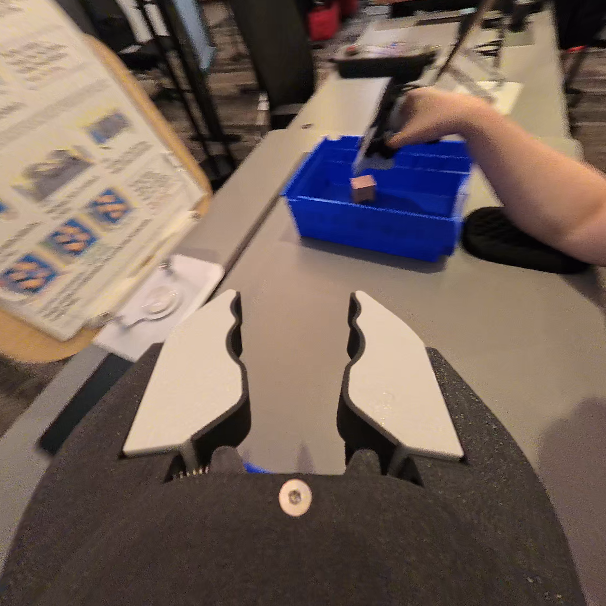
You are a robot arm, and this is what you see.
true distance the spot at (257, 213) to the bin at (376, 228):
29.7 centimetres
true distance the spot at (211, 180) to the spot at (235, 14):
104.4 centimetres
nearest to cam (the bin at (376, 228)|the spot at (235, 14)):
the bin at (376, 228)
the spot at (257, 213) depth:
62.3 centimetres
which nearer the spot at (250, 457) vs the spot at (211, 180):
the spot at (250, 457)
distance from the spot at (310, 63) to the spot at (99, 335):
161.8 centimetres
